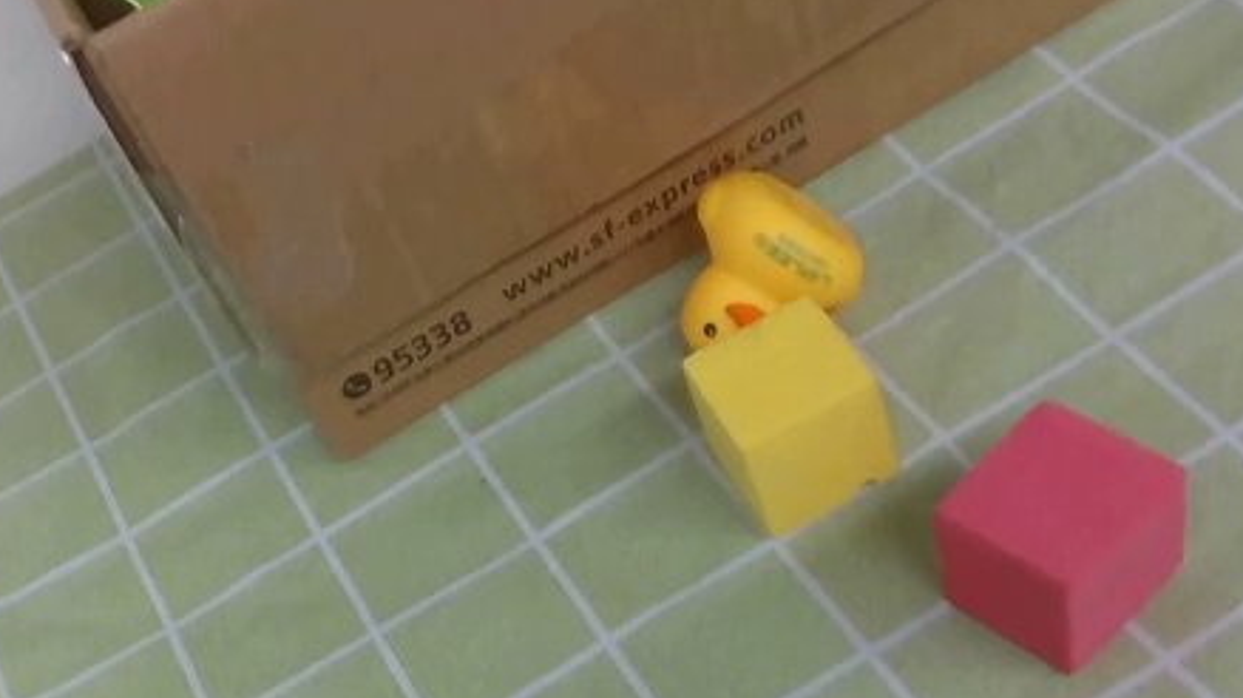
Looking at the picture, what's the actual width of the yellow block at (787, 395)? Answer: About 4.4 centimeters.
